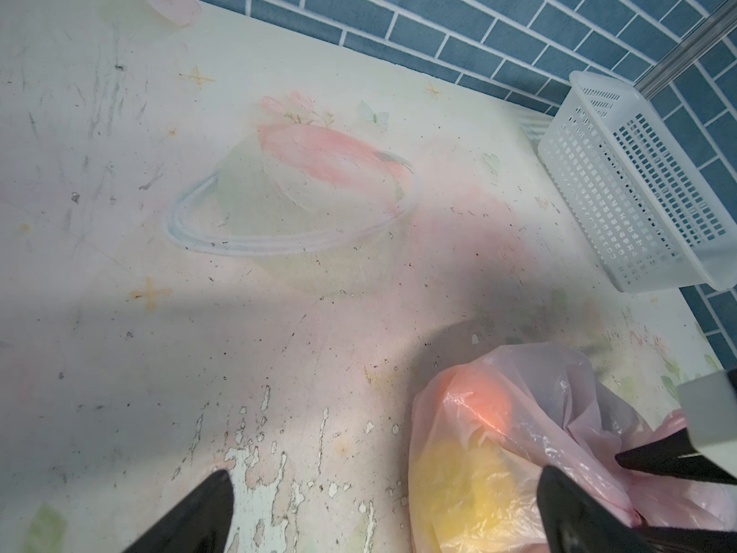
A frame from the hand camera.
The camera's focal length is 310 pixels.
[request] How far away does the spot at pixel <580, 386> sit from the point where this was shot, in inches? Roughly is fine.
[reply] Estimated at 9 in.
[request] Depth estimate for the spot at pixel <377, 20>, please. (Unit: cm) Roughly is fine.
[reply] The depth is 44 cm.
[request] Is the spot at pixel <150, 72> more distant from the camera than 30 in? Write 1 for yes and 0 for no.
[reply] 0
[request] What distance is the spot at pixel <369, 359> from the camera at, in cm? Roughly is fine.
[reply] Roughly 26 cm.
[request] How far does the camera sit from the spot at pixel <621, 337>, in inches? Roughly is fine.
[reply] Roughly 16 in.
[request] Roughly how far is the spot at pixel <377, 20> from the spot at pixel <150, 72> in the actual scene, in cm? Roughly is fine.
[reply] approx 29 cm
